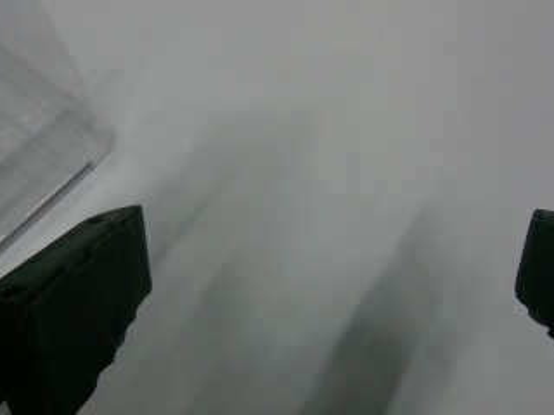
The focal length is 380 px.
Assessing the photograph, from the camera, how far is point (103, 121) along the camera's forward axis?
142 mm

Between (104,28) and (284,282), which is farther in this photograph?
(104,28)

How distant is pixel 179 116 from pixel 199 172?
0.082 feet

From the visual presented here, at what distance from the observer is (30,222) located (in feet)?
0.413

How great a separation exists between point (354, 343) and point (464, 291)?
45mm

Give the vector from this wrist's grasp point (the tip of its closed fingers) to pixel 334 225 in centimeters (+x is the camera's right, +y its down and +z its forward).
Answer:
(0.5, -0.1, 2.1)

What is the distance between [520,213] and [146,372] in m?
0.145

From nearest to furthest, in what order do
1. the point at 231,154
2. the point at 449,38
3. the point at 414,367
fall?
1. the point at 414,367
2. the point at 231,154
3. the point at 449,38

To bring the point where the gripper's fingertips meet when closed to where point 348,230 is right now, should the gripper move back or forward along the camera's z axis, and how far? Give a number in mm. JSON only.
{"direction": "forward", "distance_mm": 21}

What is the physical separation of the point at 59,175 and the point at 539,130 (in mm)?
192

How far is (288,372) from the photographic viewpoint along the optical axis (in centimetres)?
11.5

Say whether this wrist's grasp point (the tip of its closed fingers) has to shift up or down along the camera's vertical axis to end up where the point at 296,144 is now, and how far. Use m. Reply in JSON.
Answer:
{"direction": "up", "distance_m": 0.032}

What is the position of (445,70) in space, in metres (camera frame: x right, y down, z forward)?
(0.076, -0.062, 0.165)

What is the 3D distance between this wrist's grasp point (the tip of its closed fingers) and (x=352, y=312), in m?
0.030

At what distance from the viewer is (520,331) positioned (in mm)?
125

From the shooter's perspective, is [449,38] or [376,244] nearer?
[376,244]

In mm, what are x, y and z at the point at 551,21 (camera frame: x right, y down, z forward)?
(140, -95, 182)

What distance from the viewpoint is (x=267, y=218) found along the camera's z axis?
0.435 feet

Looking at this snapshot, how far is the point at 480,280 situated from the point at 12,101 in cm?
18.2

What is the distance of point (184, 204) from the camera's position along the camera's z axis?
13.2 cm

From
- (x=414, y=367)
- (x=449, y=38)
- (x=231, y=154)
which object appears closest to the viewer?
(x=414, y=367)

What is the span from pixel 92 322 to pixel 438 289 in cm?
10.8

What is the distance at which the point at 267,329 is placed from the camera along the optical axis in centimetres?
11.9

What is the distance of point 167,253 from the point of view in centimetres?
12.6

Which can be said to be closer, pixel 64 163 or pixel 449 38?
pixel 64 163

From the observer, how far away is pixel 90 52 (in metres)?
0.153

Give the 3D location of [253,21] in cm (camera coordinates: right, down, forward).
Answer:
(-1.0, -8.2, 16.6)
